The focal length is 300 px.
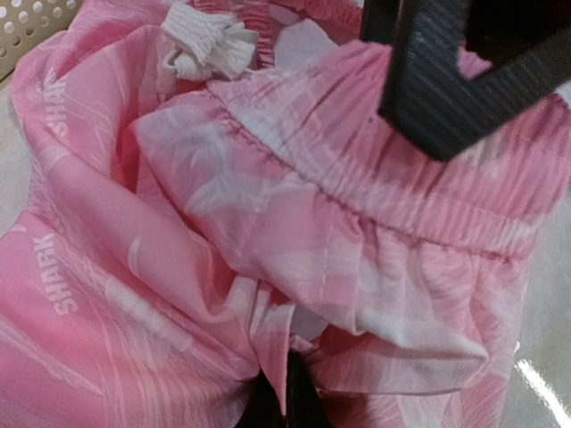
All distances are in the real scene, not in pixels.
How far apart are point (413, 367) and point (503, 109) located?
61 millimetres

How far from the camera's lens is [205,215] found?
74mm

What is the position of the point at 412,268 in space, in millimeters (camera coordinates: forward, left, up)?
(63, -29, -13)

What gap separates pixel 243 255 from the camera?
7.0cm

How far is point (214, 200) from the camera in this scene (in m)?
0.07

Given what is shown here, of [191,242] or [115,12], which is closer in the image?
[191,242]

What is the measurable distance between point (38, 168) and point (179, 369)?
0.08 meters

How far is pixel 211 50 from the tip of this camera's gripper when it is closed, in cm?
11.2

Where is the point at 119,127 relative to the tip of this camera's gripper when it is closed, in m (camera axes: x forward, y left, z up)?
(0.003, 0.059, 0.082)

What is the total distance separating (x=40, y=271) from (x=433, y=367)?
0.11m

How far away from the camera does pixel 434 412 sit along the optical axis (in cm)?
6.4

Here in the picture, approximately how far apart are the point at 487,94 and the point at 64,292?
11.4 centimetres

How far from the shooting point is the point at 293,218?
67mm

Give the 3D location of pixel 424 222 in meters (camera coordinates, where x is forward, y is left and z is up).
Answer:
(0.063, -0.032, -0.003)

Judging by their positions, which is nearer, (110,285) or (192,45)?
(110,285)

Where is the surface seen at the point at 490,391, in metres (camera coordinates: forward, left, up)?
(0.070, -0.067, -0.059)

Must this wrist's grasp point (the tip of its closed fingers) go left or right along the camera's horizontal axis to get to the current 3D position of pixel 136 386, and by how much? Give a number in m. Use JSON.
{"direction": "left", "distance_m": 0.040}

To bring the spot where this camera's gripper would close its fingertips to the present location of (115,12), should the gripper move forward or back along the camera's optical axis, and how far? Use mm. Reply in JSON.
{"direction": "forward", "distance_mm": 40}

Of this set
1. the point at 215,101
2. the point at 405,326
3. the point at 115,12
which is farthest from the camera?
the point at 115,12

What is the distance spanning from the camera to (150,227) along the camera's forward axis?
73 mm

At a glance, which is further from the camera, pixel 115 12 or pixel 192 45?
pixel 115 12

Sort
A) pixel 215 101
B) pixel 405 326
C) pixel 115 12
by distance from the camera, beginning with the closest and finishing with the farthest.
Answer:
pixel 405 326 < pixel 215 101 < pixel 115 12

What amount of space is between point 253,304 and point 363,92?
57 millimetres

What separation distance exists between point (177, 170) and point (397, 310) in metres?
0.07

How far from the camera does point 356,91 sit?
0.07 metres

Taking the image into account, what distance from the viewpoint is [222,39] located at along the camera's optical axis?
9.6 cm

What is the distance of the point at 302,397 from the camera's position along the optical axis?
0.06 meters
